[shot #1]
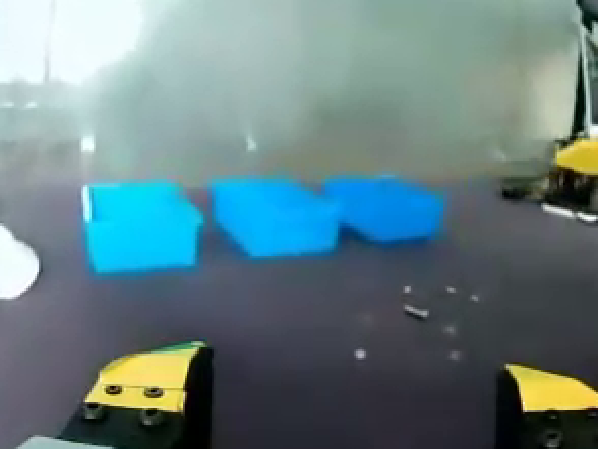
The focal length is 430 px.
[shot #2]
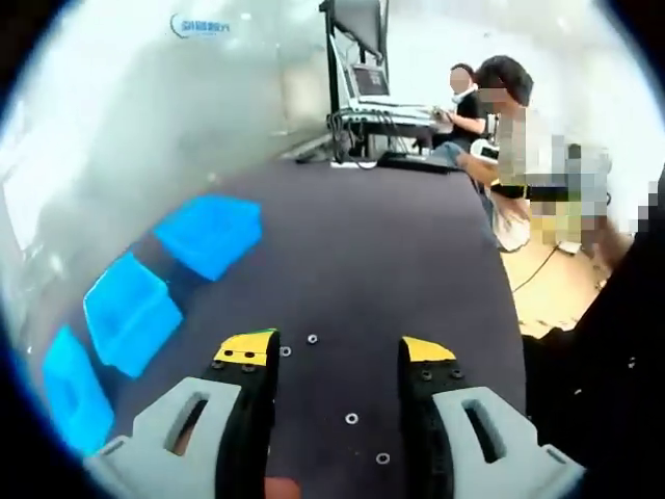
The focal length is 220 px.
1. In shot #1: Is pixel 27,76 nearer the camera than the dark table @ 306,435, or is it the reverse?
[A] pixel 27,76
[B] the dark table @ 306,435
[B] the dark table @ 306,435
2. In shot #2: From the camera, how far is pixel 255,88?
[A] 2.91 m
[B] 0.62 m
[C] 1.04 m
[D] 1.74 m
[B] 0.62 m
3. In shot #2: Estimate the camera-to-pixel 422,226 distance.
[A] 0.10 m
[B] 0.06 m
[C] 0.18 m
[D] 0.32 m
[D] 0.32 m
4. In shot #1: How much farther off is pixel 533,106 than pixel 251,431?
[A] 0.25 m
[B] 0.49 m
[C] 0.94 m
[C] 0.94 m
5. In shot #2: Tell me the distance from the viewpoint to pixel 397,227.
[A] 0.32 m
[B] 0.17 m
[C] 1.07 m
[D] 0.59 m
[A] 0.32 m
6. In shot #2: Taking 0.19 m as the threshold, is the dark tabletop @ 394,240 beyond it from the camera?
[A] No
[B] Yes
[B] Yes
